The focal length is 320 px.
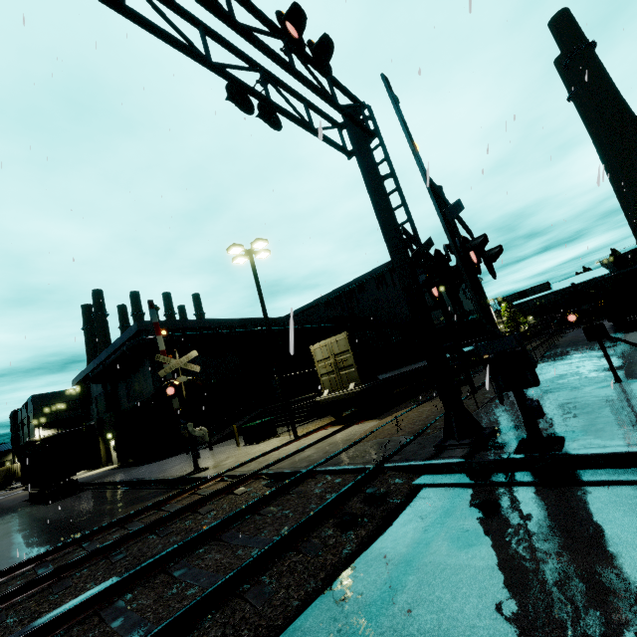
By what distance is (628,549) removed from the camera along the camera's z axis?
3.04 meters

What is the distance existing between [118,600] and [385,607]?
3.90 metres

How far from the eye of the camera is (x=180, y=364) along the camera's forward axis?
13.8 m

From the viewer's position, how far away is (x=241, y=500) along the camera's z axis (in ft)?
26.9

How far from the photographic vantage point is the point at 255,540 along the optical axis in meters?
5.34

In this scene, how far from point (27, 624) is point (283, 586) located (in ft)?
14.6

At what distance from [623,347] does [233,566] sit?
2148 cm

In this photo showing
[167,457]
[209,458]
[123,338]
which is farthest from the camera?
[123,338]

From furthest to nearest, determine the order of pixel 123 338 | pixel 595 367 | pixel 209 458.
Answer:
pixel 123 338 > pixel 209 458 > pixel 595 367

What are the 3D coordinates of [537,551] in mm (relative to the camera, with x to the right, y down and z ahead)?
(2318, 2465, 3363)

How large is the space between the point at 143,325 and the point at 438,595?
26.7m

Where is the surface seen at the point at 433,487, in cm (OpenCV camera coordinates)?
(207, 304, 573)

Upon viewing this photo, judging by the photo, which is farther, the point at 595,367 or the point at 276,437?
the point at 276,437

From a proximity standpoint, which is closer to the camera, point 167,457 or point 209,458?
point 209,458

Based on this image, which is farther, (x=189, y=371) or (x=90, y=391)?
(x=90, y=391)

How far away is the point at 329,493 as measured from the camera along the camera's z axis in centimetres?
657

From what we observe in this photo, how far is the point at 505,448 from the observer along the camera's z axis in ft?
19.3

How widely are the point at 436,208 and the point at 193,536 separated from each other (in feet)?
24.2

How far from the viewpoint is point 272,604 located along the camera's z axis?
3.64 metres

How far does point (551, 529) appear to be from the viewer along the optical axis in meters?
3.67

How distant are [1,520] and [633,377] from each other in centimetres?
2999

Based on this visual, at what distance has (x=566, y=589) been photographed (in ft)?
9.18

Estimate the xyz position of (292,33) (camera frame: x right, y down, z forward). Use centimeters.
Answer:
(-46, -500, 559)
